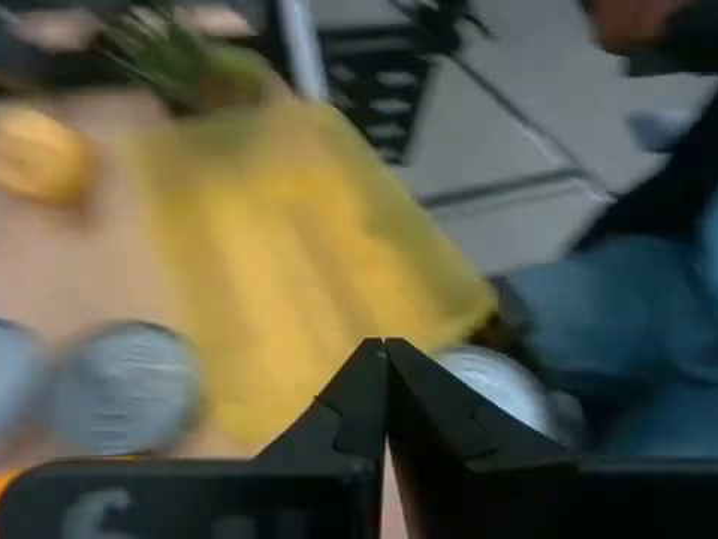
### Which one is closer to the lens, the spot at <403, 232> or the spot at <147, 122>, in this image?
The spot at <403, 232>

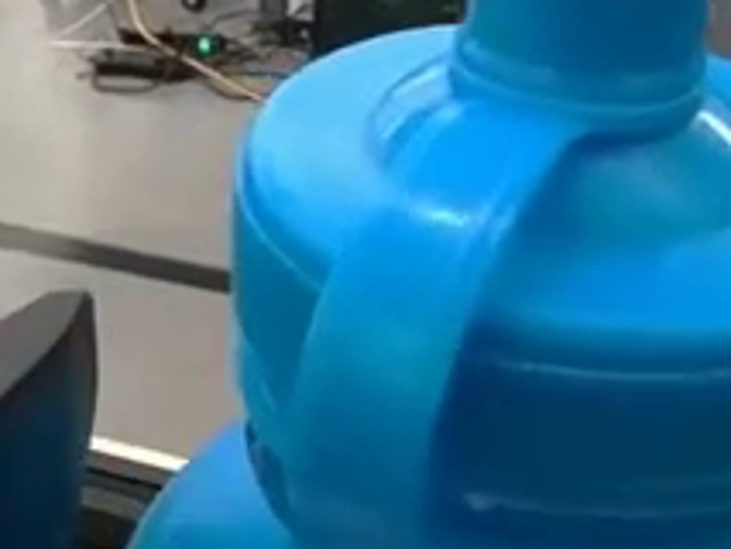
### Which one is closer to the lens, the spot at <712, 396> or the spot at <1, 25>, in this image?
The spot at <712, 396>

